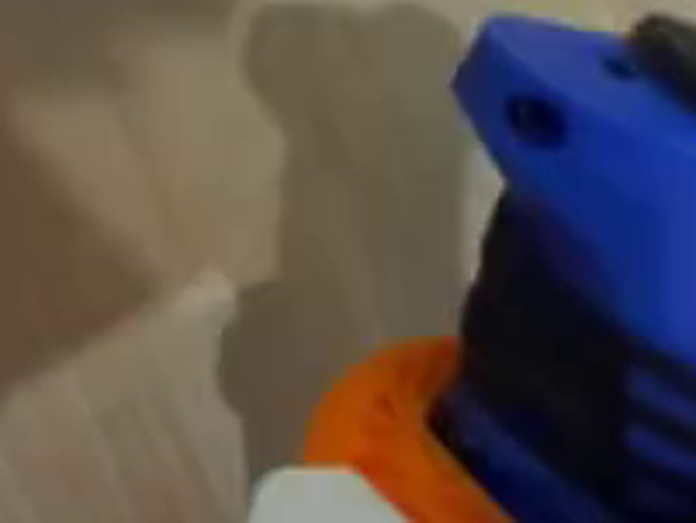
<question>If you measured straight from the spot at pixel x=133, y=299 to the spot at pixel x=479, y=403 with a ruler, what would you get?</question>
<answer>From the spot at pixel x=133, y=299 to the spot at pixel x=479, y=403 it is 78 mm.</answer>
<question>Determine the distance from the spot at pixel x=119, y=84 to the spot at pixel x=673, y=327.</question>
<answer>The distance separating the spot at pixel x=119, y=84 and the spot at pixel x=673, y=327 is roughly 103 mm.</answer>
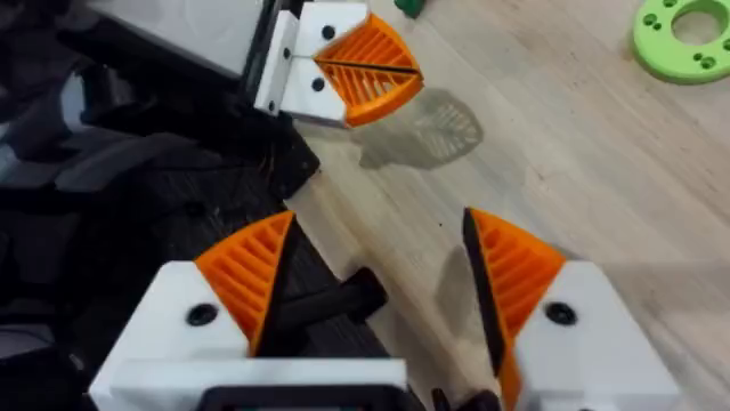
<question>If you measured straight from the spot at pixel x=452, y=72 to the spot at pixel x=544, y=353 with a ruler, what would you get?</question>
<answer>From the spot at pixel x=452, y=72 to the spot at pixel x=544, y=353 it is 386 mm.</answer>
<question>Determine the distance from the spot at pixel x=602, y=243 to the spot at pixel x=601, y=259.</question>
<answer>The distance separating the spot at pixel x=602, y=243 and the spot at pixel x=601, y=259 is roughly 14 mm.</answer>
